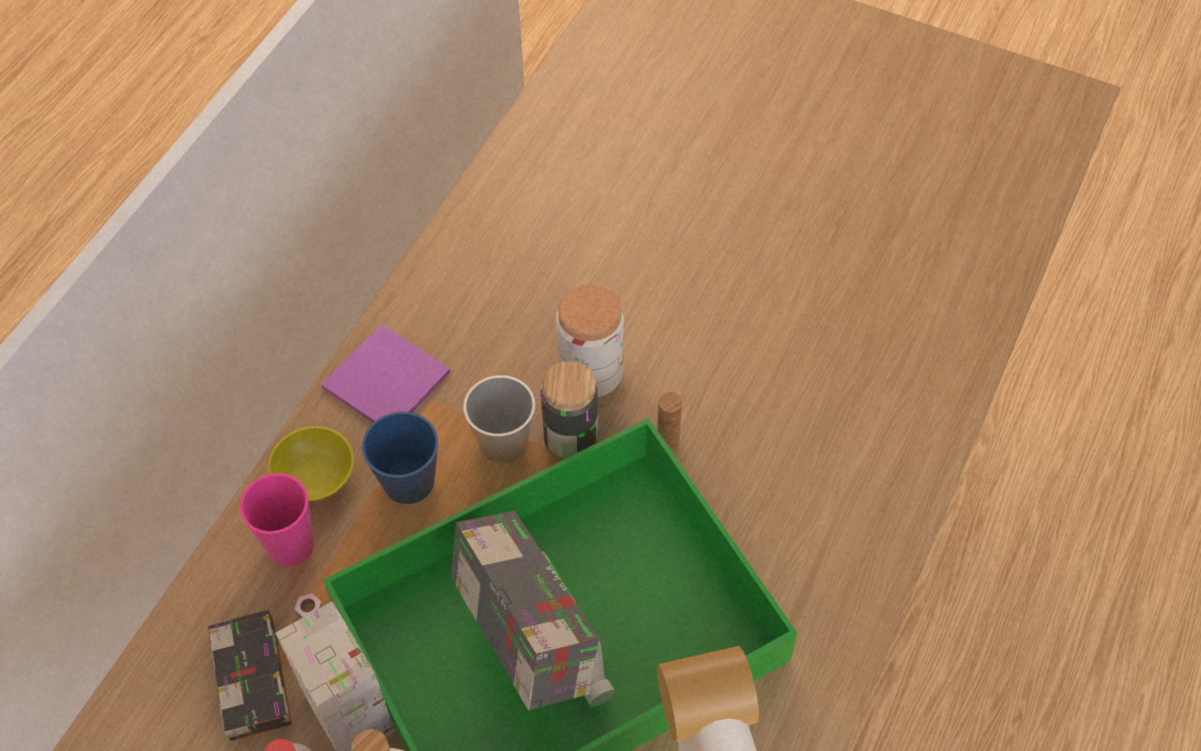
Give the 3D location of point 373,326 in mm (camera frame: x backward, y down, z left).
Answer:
(-1828, -61, 280)

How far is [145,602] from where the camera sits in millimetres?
2075

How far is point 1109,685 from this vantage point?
7.575 feet

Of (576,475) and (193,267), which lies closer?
(576,475)

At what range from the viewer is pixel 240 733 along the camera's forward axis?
153.1 centimetres

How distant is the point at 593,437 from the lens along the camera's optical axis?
1696 mm

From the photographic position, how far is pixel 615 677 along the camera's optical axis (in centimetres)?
157.3

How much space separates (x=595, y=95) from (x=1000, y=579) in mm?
1044

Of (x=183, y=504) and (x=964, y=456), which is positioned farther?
(x=183, y=504)

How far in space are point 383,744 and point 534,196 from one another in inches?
35.40

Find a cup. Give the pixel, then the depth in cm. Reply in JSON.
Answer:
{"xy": [402, 455], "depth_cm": 171.1}

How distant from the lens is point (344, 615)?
5.038 ft

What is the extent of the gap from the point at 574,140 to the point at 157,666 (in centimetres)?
86.9

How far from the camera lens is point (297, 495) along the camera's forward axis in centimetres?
161.4

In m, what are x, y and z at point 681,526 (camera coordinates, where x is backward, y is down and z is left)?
(-1.671, 0.170, -0.092)

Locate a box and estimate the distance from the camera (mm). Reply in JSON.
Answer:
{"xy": [335, 677], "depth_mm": 1404}

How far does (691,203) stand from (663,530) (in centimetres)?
48.3

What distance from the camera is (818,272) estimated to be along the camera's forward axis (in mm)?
1870

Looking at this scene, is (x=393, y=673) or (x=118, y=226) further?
(x=118, y=226)
